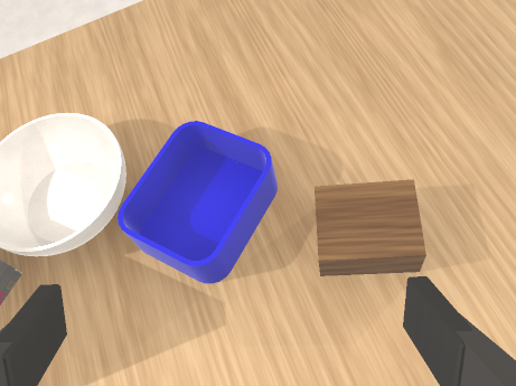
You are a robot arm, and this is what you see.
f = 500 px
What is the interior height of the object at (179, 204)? Approximately 3 centimeters.
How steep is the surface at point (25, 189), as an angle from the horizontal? Approximately 43 degrees.
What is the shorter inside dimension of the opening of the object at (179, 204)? Approximately 7 centimeters.
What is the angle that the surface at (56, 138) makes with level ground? Approximately 62 degrees.
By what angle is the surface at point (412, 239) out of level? Approximately 0 degrees.
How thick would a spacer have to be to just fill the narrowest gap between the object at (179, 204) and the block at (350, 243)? Approximately 3 centimeters.
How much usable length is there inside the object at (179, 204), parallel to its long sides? Approximately 8 centimeters.
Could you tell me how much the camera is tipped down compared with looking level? Approximately 60 degrees.
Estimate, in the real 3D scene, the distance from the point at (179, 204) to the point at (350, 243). Approximately 12 centimeters.
